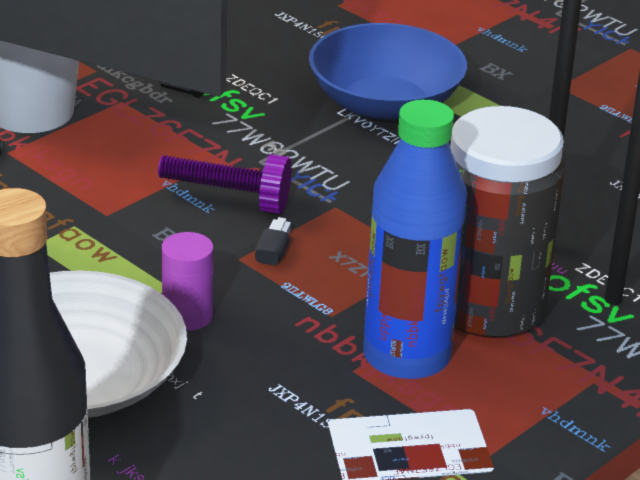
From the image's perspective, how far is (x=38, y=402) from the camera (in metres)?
0.885

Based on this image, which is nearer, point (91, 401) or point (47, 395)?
point (47, 395)

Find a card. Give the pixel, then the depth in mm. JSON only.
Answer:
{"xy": [410, 445], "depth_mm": 1084}

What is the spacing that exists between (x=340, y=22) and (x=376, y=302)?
43.6 centimetres

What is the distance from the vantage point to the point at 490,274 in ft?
3.732

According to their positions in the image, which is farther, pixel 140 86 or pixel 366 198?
pixel 140 86

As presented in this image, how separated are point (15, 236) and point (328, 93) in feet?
1.786

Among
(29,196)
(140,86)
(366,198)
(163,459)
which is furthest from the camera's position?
(140,86)

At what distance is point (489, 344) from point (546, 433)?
86mm

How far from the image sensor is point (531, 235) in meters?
1.126

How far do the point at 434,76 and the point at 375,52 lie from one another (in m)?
0.050

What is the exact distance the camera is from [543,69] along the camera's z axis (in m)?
1.450

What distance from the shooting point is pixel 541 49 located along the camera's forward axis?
1476mm

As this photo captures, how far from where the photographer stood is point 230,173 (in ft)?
4.161

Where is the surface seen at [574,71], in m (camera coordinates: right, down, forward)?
(0.193, -0.128, 1.450)

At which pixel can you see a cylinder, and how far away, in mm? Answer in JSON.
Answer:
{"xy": [189, 277], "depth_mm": 1143}

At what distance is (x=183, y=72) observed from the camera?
3.695 feet

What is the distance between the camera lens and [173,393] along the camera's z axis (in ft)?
3.659

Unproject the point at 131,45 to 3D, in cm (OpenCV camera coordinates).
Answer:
(-11.1, -11.5, 113.2)
